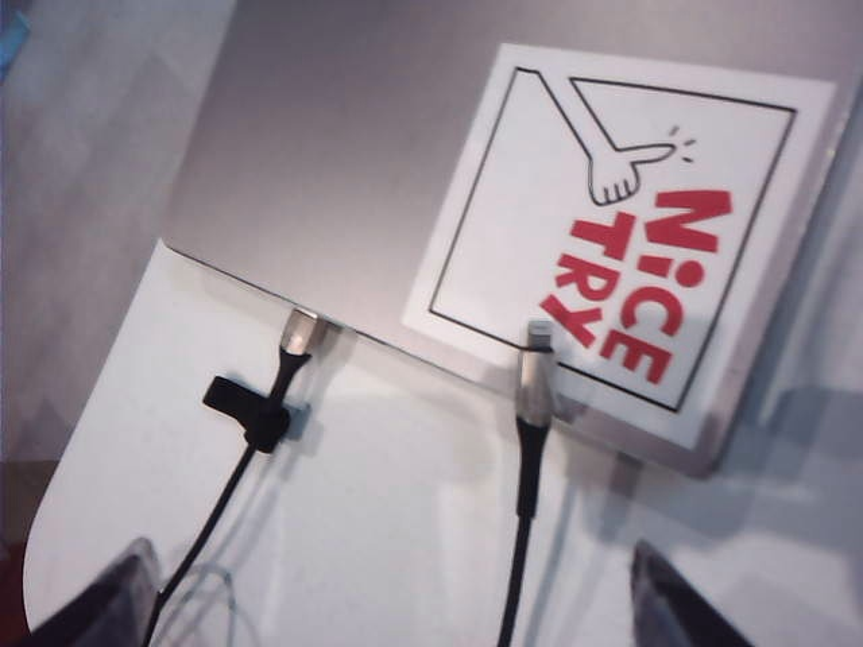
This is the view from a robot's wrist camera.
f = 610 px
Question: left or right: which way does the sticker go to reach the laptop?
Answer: Left.

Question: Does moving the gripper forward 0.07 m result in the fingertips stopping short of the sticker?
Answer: Yes.

